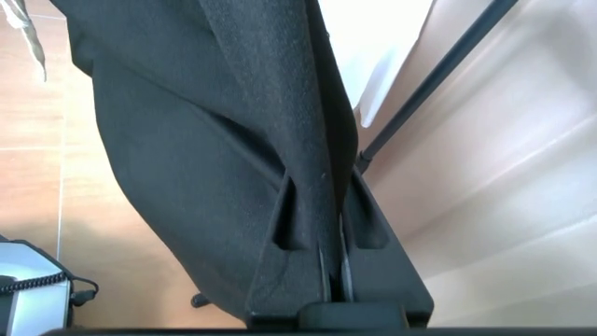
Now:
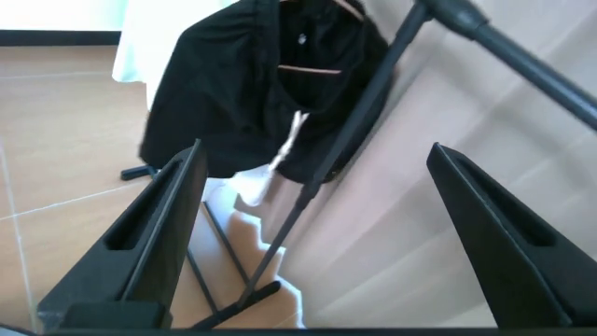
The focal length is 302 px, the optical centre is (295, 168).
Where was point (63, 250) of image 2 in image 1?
[97, 189]
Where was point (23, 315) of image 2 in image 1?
[50, 240]
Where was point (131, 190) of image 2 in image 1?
hidden
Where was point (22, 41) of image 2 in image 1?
out of view
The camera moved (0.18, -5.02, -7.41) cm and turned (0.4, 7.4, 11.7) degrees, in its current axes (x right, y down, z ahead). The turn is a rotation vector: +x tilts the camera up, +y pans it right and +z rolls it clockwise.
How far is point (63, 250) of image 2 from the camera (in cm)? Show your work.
Match in image 1: (97, 189)
Lens distortion: small
Without the rotation = (97, 189) rotated by (-0.4, -7.4, -11.7) degrees = (46, 241)
Disparity in x = 46 − 63 = -17 px
Pixels from centre = 46 − 295 = -249 px
Depth = (focal length × move right − pixels from centre × move ahead) / disparity = (302 × 0.18 − (-249) × (-7.41)) / (-17) = (54.36 − 1845.09) / (-17) = -1790.73 / (-17) = 105.3 cm
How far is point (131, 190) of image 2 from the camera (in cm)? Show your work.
Match in image 1: hidden, so can't triangulate
Depth ≈ 130.3 cm
